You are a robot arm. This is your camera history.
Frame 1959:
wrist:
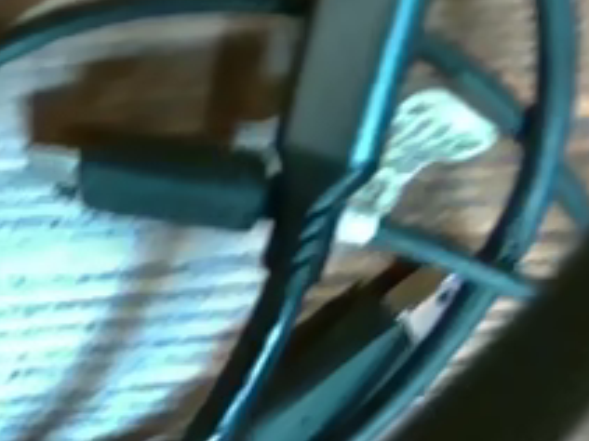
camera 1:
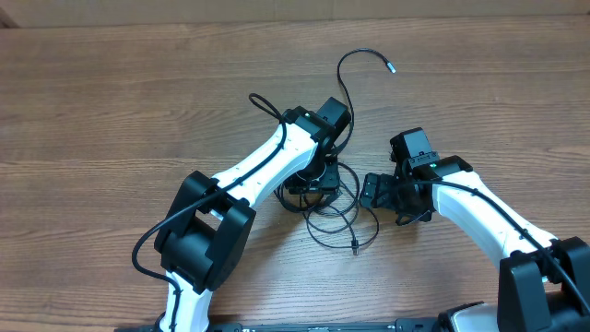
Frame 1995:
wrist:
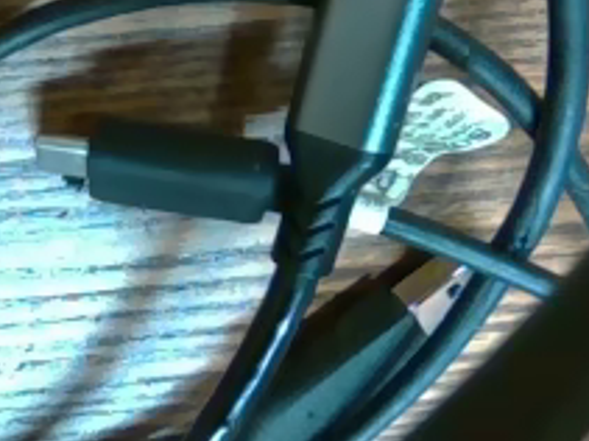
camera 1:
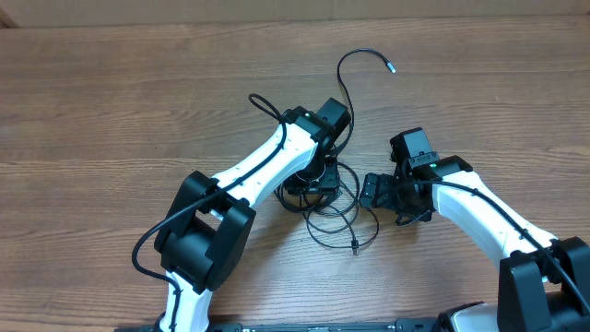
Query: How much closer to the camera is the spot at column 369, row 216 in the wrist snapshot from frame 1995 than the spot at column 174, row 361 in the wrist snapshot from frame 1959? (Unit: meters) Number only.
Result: 0.021
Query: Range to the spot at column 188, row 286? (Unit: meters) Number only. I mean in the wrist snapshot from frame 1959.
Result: 0.123
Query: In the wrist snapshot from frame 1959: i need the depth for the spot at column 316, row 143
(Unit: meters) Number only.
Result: 0.096
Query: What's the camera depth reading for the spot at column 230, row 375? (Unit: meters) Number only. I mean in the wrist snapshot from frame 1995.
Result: 0.109
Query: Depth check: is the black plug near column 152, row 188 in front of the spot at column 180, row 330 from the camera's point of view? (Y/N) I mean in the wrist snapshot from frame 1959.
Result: Y
